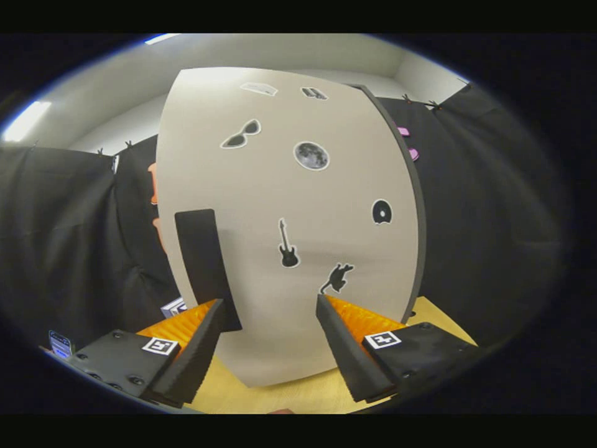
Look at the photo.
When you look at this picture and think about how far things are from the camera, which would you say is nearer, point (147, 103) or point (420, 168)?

point (420, 168)

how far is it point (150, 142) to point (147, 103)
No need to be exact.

1600 mm

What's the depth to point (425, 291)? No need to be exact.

820 mm

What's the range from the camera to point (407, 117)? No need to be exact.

829 mm

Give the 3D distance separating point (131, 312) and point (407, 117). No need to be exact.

1973 mm

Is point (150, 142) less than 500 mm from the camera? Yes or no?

no

